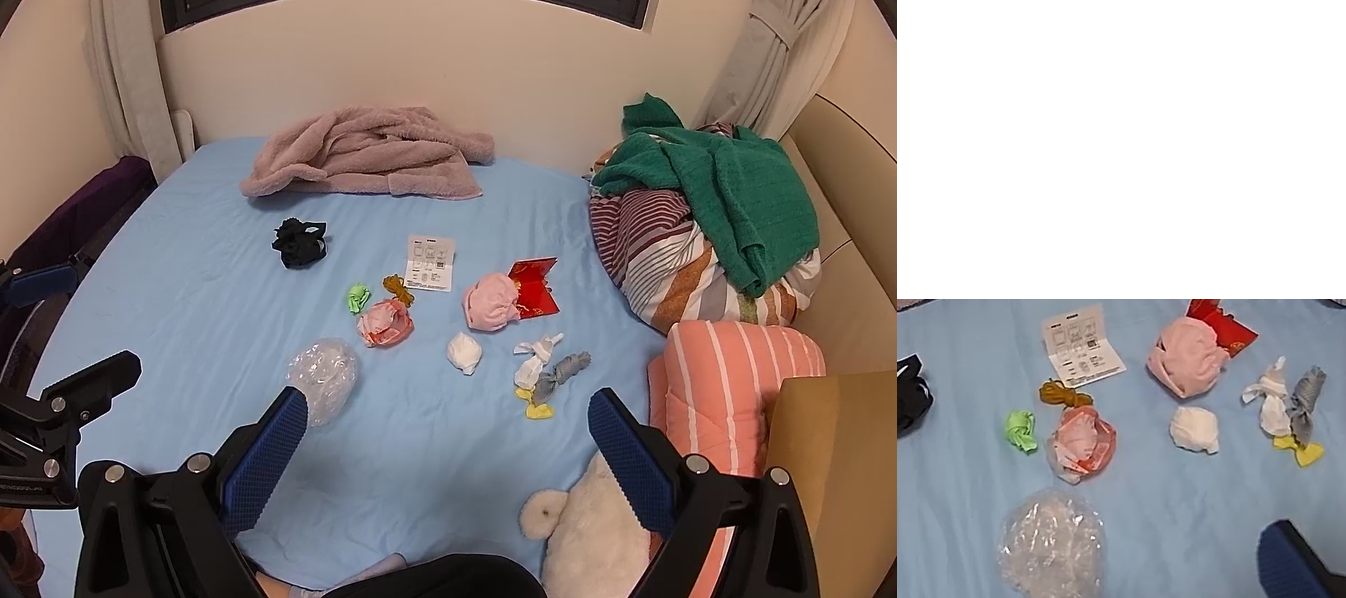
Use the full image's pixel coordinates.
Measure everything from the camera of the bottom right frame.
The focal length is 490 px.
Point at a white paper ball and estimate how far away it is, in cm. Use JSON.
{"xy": [1195, 429], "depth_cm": 55.3}
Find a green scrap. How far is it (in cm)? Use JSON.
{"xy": [1022, 429], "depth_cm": 58.2}
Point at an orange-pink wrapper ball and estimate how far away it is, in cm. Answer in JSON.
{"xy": [1081, 443], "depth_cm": 52.8}
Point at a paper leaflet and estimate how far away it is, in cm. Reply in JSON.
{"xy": [1081, 346], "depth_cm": 68.5}
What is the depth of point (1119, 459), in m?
0.572
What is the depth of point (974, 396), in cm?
64.7
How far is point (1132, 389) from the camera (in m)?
0.635
